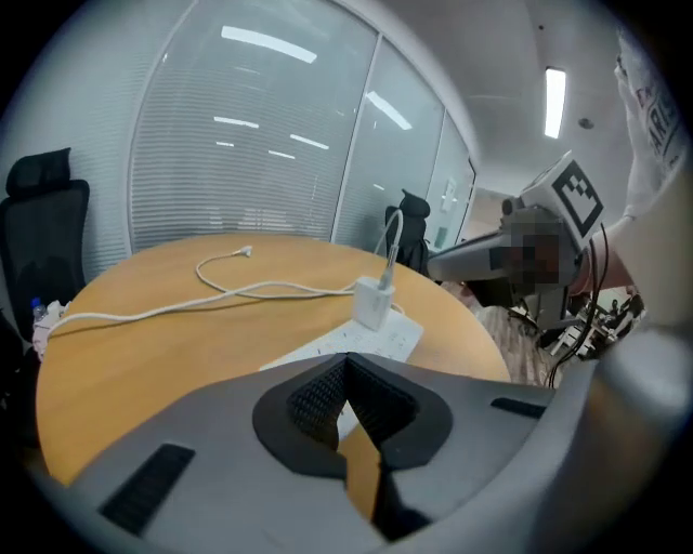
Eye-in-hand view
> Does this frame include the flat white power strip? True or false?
true
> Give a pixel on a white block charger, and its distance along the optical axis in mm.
x=376, y=302, 195 mm
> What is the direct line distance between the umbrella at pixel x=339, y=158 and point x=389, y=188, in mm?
no umbrella in view
